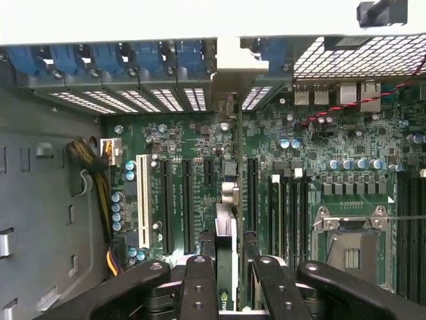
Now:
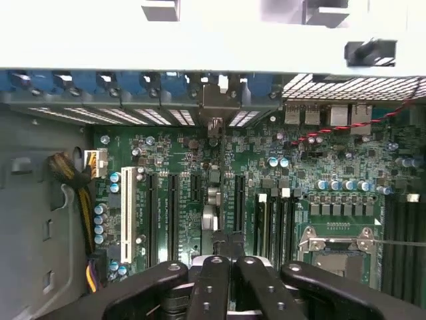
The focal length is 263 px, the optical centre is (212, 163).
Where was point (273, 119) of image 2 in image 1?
[282, 101]
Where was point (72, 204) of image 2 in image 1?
[91, 191]
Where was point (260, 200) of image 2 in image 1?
[273, 181]
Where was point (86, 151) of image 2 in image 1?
[101, 140]
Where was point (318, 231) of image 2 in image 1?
[331, 210]
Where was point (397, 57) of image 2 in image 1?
[408, 16]
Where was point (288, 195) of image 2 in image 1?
[301, 175]
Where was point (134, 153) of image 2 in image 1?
[147, 141]
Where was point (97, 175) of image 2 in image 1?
[113, 163]
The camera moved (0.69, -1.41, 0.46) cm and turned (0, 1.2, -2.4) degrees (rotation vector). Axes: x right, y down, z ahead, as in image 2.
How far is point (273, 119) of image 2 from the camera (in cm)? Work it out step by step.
Match in image 1: (282, 101)
Lens distortion: small
With the camera's turn undone = (282, 101) rotated by (0, -1.2, 2.4) degrees = (279, 104)
Shift in y = 104 - 119 = -15 px
Pixels from centre = 104 - 163 = -59 px
Depth = (focal length * move down - pixels from centre * move ahead) / shift = (263 * (-1.41) - (-59) * 0.46) / (-15) = (-370.83 - (-27.14)) / (-15) = -343.69 / (-15) = 22.9 cm
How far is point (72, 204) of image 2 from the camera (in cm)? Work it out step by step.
Match in image 1: (91, 191)
Lens distortion: small
With the camera's turn undone = (91, 191) rotated by (0, -1.2, 2.4) degrees = (83, 186)
Shift in y = 186 - 204 = -18 px
Pixels from centre = 186 - 163 = 23 px
Depth = (focal length * move down - pixels from centre * move ahead) / shift = (263 * (-1.41) - 23 * 0.46) / (-18) = (-370.83 - 10.58) / (-18) = -381.41 / (-18) = 21.2 cm
